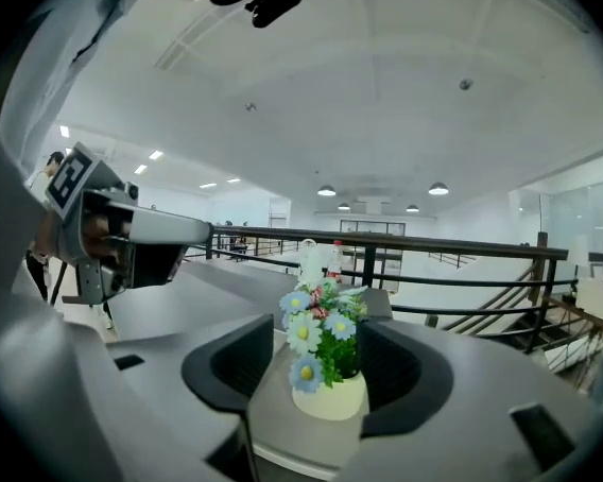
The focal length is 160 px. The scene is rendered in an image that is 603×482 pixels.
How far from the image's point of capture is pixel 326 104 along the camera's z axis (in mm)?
2483

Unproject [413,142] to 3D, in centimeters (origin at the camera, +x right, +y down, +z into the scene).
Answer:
(270.9, -240.0, 299.6)

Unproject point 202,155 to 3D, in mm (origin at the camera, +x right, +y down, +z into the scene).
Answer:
(-1935, -1629, 2609)

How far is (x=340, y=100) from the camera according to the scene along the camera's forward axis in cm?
233.2

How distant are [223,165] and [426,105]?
4212 mm

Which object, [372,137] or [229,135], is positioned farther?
[372,137]

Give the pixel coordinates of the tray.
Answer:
[272, 436]

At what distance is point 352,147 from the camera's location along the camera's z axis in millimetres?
3752

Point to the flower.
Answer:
(315,333)

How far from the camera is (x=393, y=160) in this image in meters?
3.923

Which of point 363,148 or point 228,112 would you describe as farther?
point 363,148

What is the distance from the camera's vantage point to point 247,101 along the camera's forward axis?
239.4cm

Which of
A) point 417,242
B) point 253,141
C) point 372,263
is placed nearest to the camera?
point 417,242

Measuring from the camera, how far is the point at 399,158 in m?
3.764

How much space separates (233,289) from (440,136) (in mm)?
4624

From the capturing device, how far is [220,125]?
2487 millimetres

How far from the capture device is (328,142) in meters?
3.718

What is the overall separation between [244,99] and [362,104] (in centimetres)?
224.3

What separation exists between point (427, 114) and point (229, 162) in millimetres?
4213
